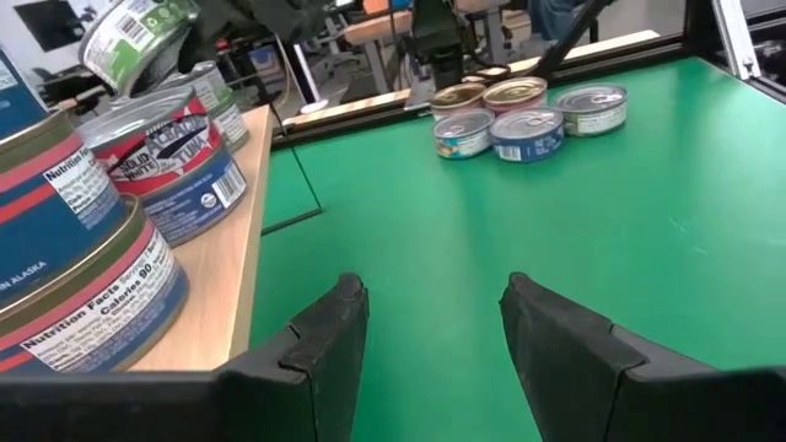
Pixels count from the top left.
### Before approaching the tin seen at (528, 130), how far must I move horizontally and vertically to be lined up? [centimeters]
Move 14.3 cm to the right and 0.0 cm up to align with the tin seen at (528, 130).

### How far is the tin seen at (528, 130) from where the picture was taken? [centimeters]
Maybe 46.4 cm.

